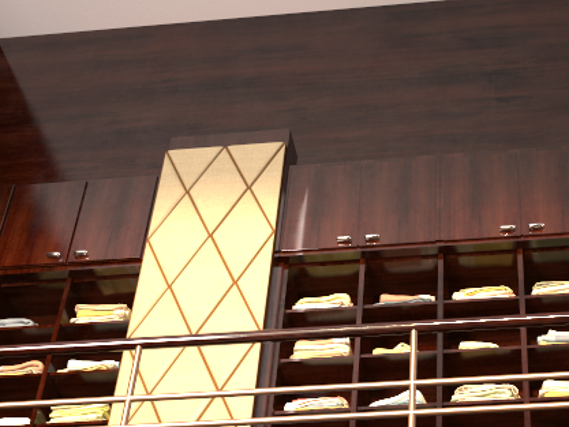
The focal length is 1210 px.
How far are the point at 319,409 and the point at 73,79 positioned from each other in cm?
306

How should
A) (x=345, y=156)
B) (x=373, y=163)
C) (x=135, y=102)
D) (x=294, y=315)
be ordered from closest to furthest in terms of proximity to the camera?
1. (x=294, y=315)
2. (x=373, y=163)
3. (x=345, y=156)
4. (x=135, y=102)

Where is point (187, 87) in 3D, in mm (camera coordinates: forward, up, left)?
(6996, 696, 533)

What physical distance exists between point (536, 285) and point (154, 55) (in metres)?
2.99

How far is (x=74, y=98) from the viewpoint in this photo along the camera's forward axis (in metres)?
7.12

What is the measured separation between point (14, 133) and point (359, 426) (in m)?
3.01

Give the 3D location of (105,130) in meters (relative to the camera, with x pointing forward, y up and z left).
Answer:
(6.88, 0.45, 0.97)

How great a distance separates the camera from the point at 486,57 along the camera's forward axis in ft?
21.9

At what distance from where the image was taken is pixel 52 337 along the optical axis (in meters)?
5.54

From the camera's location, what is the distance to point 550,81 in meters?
6.46

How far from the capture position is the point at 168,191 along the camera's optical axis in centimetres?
588

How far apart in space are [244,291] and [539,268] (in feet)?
4.38

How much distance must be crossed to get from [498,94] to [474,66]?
281mm

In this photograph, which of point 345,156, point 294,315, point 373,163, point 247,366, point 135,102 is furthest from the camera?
point 135,102

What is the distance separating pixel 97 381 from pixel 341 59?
2.47 metres

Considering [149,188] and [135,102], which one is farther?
[135,102]

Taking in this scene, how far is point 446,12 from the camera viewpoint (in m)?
7.02

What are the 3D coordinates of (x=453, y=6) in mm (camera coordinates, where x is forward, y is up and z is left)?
(7052, 1192, -978)

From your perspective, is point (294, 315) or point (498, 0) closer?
point (294, 315)

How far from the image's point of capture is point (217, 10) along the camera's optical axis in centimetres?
733

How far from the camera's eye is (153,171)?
657cm

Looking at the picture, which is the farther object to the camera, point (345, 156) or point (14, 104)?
point (14, 104)

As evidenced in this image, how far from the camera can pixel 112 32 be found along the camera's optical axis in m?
7.49
